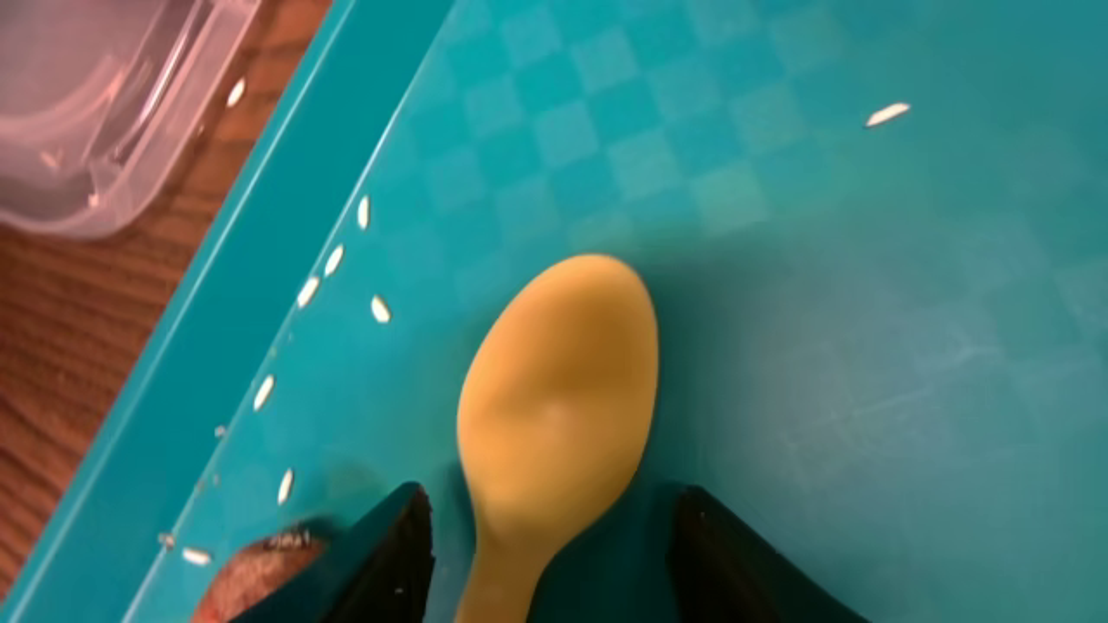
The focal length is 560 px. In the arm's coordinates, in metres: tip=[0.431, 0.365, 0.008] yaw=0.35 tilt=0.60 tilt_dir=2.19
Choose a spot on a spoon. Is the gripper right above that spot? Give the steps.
Spoon: at (556, 407)
Where the gripper would land: (547, 515)
Gap right in the picture: about 0.002 m
Gap up in the picture: about 0.018 m
Picture right, in the arm's axes = (cos(yaw), sin(yaw)) = (cos(0.35), sin(0.35)) = (0.939, 0.343)
Picture up, in the arm's axes = (-sin(yaw), cos(yaw)) = (-0.343, 0.939)
Move = gap right * picture right + gap up * picture up = 0.002 * (0.939, 0.343) + 0.018 * (-0.343, 0.939) = (-0.004, 0.018) m
New position = tip + move = (0.431, 0.365) + (-0.004, 0.018) = (0.427, 0.383) m
Length of the move = sqrt((-0.004)^2 + 0.018^2) = 0.018 m
Lined up (within 0.02 m)? 0.018 < 0.02, so yes
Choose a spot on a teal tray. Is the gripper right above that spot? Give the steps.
Teal tray: at (871, 260)
Where the gripper would land: (547, 515)
Gap right in the picture: about 0.057 m
Gap up in the picture: about 0.044 m
Picture right, in the arm's axes = (cos(yaw), sin(yaw)) = (cos(0.35), sin(0.35)) = (0.939, 0.343)
Picture up, in the arm's axes = (-sin(yaw), cos(yaw)) = (-0.343, 0.939)
Move = gap right * picture right + gap up * picture up = 0.057 * (0.939, 0.343) + 0.044 * (-0.343, 0.939) = (0.038, 0.061) m
New position = tip + move = (0.431, 0.365) + (0.038, 0.061) = (0.469, 0.426) m
Length of the move = sqrt(0.038^2 + 0.061^2) = 0.072 m
Lined up (within 0.02 m)? 0.072 >= 0.02, so no
